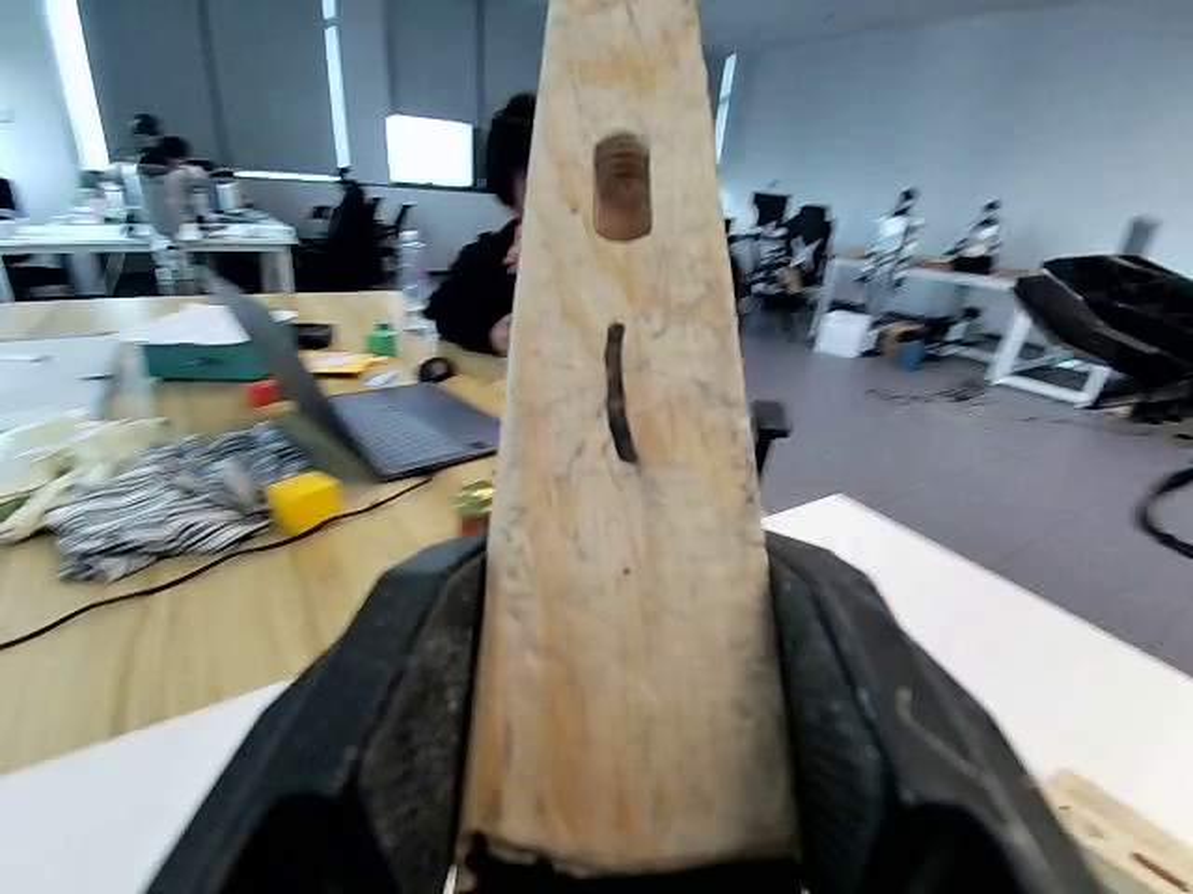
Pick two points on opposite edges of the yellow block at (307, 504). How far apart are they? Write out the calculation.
Actual size ≈ 6.0 cm
Edges: (298, 475), (315, 526)
Apparent size = sqrt((315 - 298)^2 + (526 - 475)^2) = 54 px
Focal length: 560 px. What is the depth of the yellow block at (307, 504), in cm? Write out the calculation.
Distance = focal length * actual size / apparent size = 560 * 6.0 / 54 = 62.2 cm
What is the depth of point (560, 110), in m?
0.107
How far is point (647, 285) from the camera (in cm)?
9.4
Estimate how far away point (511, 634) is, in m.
0.076
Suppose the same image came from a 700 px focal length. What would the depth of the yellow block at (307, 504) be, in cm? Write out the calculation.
Distance = focal length * actual size / apparent size = 700 * 6.0 / 54 = 77.8 cm
